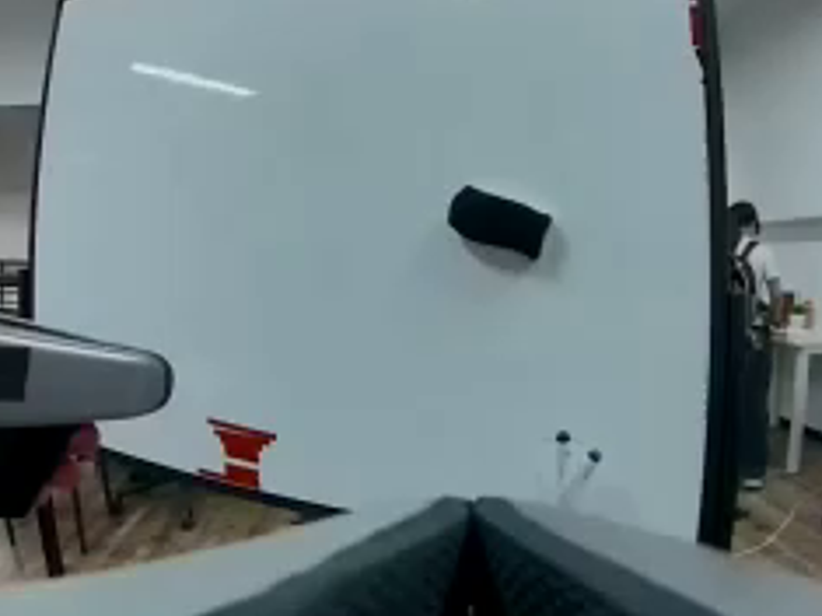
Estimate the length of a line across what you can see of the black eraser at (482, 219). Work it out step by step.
True size ≈ 11.9 cm
Edge pixels: (448, 208), (544, 240)
Apparent size = √((544 - 448)² + (240 - 208)²) = 101 px
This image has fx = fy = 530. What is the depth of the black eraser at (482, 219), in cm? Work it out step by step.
Depth = focal length × true size / apparent size = 530 × 11.9 / 101 = 62.4 cm
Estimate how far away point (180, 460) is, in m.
0.762
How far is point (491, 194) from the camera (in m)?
0.613
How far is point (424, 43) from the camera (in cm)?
68.4
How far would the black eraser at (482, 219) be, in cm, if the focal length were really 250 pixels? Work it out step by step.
Depth = focal length × true size / apparent size = 250 × 11.9 / 101 = 29.5 cm
